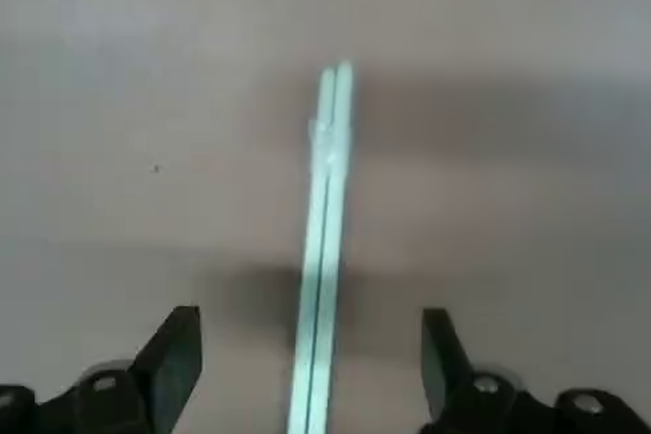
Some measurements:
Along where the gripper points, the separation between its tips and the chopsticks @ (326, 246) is 4cm.
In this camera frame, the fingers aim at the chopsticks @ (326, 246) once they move up.
